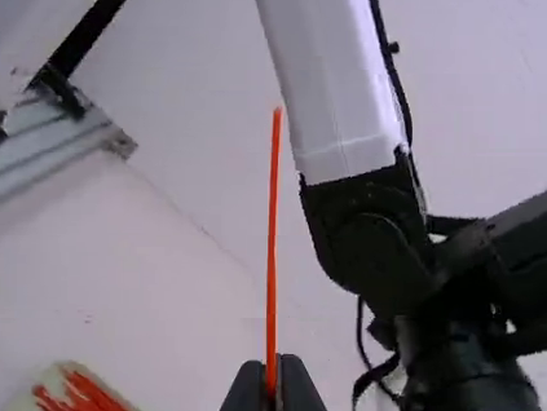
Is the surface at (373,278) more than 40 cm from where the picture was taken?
no
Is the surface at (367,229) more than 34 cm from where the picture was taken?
no
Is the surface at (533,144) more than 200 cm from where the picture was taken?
no
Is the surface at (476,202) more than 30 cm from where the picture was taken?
yes
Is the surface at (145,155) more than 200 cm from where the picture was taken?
no
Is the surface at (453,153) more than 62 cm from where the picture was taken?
yes
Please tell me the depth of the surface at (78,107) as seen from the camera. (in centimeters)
76.5
